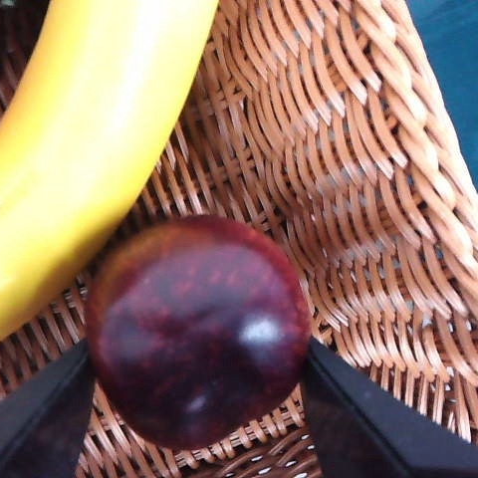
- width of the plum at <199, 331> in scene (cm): 5.3
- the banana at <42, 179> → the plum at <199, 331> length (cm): 5.4
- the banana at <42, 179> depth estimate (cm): 11.2
